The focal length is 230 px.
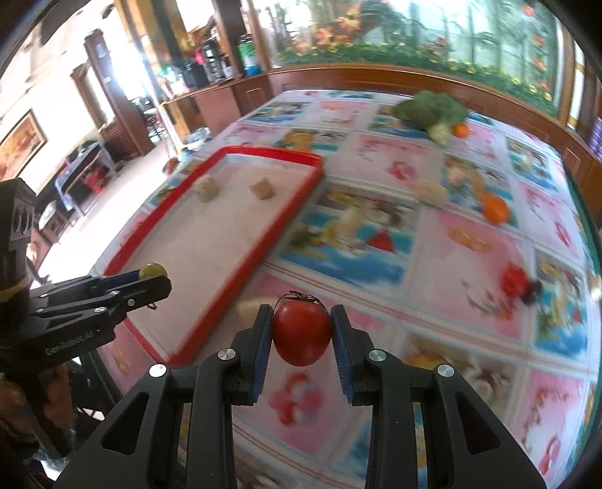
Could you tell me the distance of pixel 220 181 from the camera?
33.3 cm

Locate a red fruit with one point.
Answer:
[514,278]

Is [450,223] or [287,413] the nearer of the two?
[287,413]

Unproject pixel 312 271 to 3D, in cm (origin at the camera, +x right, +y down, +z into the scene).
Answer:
(1.3, 1.9, 21.6)

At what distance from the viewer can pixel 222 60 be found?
1.18 meters

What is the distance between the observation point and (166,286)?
0.16 m

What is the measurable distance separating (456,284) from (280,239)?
0.604ft

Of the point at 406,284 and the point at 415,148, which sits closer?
the point at 406,284

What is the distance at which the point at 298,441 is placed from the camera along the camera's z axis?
5.06 inches

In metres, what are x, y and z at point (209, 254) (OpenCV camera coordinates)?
(-0.102, 0.004, 0.250)

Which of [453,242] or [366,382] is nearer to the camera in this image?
[366,382]

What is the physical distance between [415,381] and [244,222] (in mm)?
244

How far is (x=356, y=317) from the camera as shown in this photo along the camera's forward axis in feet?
0.60

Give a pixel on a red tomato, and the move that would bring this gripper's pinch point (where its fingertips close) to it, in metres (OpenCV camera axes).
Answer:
[302, 333], offset (0.000, 0.002, -0.027)

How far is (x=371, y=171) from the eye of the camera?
287mm

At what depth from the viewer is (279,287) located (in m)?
0.21

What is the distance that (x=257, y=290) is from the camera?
215 mm

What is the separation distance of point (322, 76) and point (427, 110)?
1029 mm

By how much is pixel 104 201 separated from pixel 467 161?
3623 millimetres

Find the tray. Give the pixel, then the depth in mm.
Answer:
[286, 211], 231 mm
